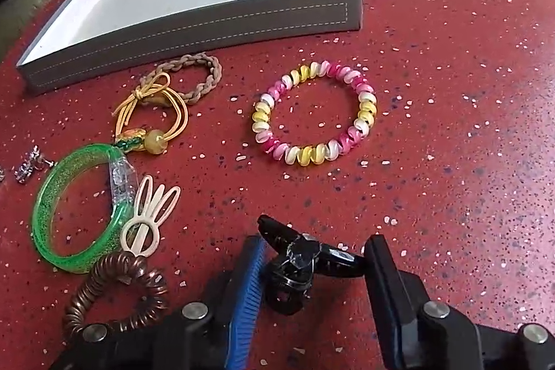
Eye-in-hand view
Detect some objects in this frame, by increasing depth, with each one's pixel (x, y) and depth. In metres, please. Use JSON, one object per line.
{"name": "brown coil hair tie", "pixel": [110, 268], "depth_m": 0.124}
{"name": "green bangle", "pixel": [123, 175], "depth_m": 0.155}
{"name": "colorful bead bracelet", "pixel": [360, 128], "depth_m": 0.169}
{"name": "silver earring", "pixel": [35, 161], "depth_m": 0.175}
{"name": "brown braided bracelet", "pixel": [154, 88], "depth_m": 0.195}

